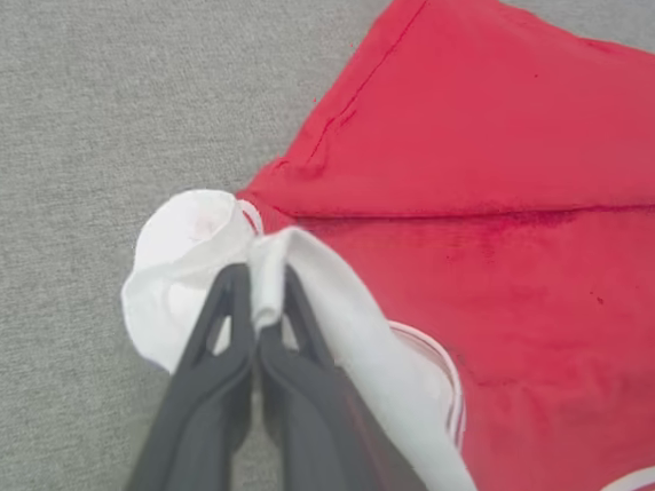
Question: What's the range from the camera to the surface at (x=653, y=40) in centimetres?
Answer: 43.4 cm

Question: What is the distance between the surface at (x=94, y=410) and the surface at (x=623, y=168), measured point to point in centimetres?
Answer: 29.1 cm

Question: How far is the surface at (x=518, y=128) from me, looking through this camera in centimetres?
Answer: 31.7 cm

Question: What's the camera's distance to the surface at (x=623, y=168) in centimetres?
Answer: 31.8 cm

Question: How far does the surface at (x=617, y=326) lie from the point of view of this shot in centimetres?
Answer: 27.4 cm

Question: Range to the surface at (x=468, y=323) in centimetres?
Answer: 25.3 cm

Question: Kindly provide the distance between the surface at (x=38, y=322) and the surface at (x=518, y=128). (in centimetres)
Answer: 25.9 cm

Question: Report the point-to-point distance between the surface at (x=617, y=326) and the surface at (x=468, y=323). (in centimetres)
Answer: 7.7 cm

